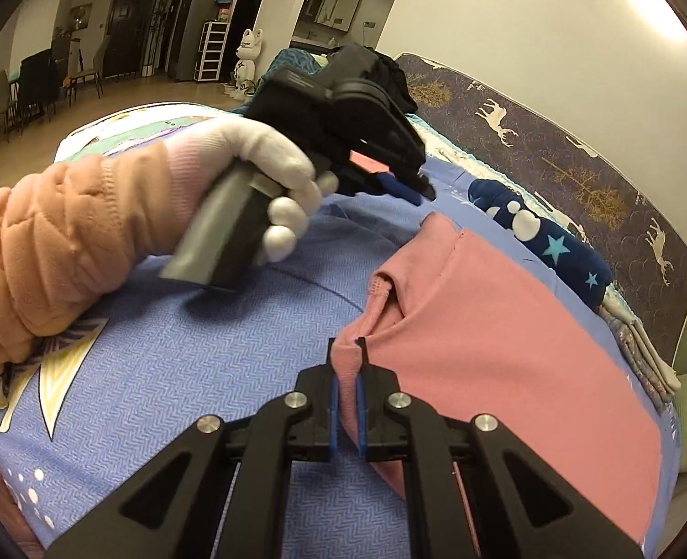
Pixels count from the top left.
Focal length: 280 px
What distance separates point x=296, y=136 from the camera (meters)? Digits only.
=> 0.156
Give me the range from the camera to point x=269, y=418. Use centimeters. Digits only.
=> 6.8
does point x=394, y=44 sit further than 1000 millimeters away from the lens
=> Yes
